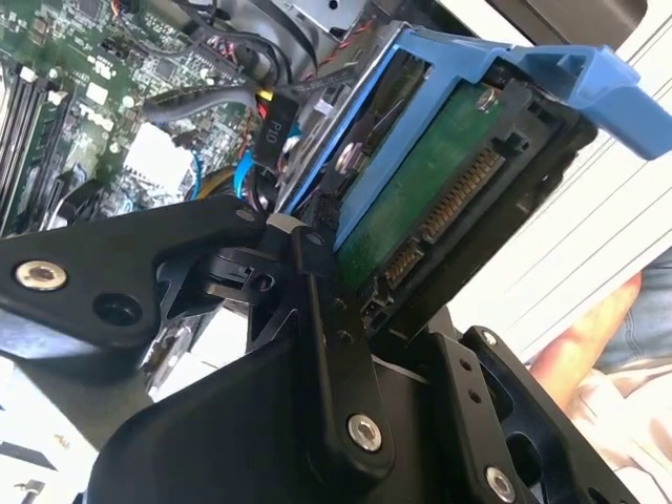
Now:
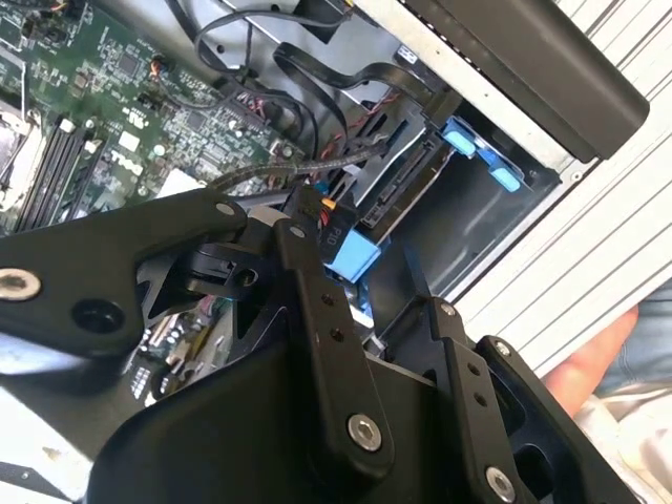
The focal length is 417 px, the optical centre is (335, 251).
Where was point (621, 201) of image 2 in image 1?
[625, 154]
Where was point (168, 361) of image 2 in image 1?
hidden
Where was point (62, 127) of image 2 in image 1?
[23, 76]
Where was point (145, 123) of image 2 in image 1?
[112, 73]
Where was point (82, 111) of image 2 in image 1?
[45, 61]
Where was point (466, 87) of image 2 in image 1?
out of view
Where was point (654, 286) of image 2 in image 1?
[662, 248]
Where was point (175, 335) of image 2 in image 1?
hidden
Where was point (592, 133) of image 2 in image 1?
[580, 38]
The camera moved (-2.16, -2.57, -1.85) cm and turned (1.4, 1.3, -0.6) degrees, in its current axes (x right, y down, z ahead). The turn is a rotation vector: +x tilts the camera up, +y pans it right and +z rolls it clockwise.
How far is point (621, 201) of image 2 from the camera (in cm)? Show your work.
Match in image 1: (625, 154)
Lens distortion: small
With the camera's turn undone = (625, 154) rotated by (-1.4, -1.3, 0.6) degrees = (611, 169)
Shift in y = 169 − 201 = -32 px
Pixels from centre = 169 − 251 = -82 px
Depth = (focal length × move down − pixels from centre × move ahead) / shift = (417 × (-2.57) − (-82) × (-1.85)) / (-32) = (-1071.69 − 151.7) / (-32) = -1223.39 / (-32) = 38.2 cm
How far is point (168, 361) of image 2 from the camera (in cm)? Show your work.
Match in image 1: hidden, so can't triangulate
Depth by eye ≈ 41.2 cm
